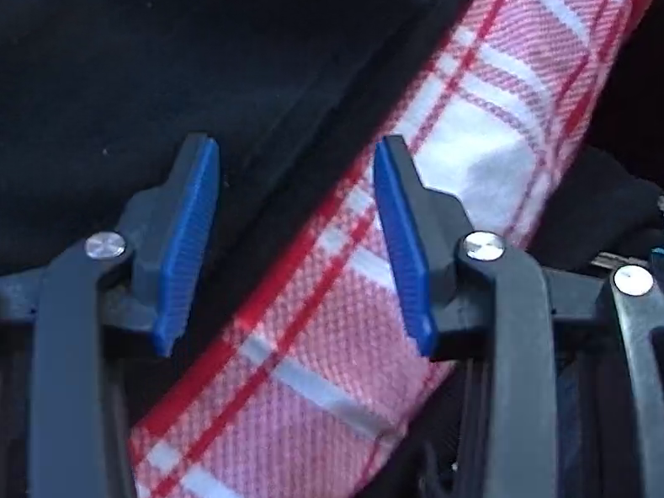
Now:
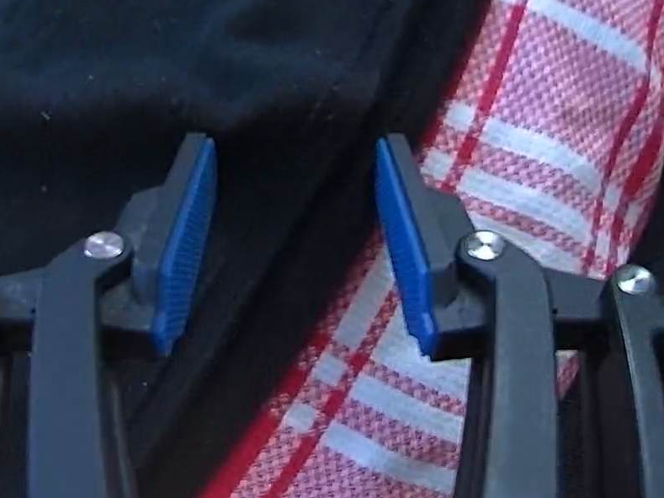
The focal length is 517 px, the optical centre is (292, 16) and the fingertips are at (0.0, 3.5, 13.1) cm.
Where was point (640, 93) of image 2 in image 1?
[582, 59]
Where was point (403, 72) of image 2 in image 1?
out of view
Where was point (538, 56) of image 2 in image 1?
[521, 10]
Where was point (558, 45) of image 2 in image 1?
[534, 8]
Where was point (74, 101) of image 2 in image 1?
out of view
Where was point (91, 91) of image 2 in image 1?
out of view
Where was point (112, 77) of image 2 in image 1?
out of view
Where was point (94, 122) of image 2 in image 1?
out of view
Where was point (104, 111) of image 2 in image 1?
out of view
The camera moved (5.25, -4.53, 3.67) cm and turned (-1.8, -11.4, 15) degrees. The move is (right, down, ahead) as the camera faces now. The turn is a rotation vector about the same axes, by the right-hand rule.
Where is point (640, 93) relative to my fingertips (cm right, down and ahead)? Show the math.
Same point in image 1: (582, 59)
Lens distortion: too large to triangulate
Estimated depth ≈ 12.0 cm
Right of the camera ≈ 9.8 cm
Down from the camera ≈ 2.1 cm
Offset = (right, down, depth) − fingertips = (9.8, 2.1, 12.0) − (0.0, 3.5, 13.1) = (9.8, -1.4, -1.1) cm
Between the fingers? no
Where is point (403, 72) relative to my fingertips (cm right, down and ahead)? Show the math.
Same point in image 1: out of view, so can't triangulate
Estimated depth ≈ 12.4 cm
Right of the camera = (x − centre x) × depth / focal length = (403 − 292) × 12.4 / 517 = 2.7 cm
Down from the camera = (y − centre y) × depth / focal length = (72 − 16) × 12.4 / 517 = 1.3 cm
Offset = (right, down, depth) − fingertips = (2.7, 1.3, 12.4) − (0.0, 3.5, 13.1) = (2.7, -2.2, -0.7) cm
Between the fingers? no
